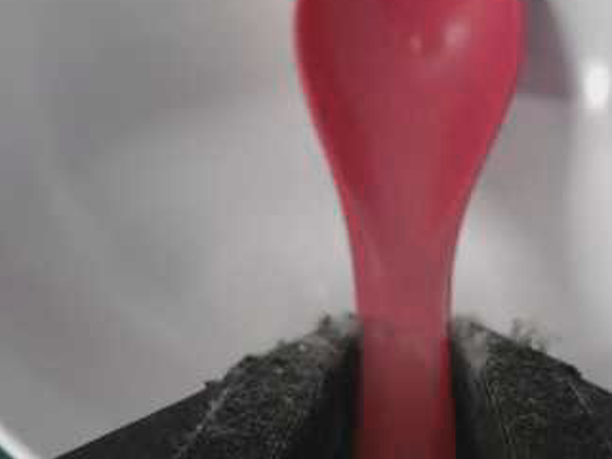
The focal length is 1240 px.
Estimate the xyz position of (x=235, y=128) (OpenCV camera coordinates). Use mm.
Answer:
(-13, -18, 227)

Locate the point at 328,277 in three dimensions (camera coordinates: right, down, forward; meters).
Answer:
(0.004, 0.009, 0.222)

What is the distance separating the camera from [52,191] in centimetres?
20.9

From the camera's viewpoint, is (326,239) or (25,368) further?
(326,239)

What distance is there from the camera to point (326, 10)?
18.8cm

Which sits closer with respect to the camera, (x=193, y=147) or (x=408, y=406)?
(x=408, y=406)

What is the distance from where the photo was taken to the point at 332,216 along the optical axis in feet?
0.740

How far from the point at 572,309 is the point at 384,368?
53 mm

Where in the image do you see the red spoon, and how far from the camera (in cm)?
(407, 105), 18.2 cm

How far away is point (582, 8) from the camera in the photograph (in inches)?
8.29

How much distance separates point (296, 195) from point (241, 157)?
12 millimetres

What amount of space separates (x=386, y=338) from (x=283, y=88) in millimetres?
75

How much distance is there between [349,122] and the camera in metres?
0.181

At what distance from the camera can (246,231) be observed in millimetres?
224

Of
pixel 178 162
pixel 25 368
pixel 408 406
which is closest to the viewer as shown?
pixel 408 406

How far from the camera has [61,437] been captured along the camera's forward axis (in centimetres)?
18.6

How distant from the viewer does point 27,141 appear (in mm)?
208
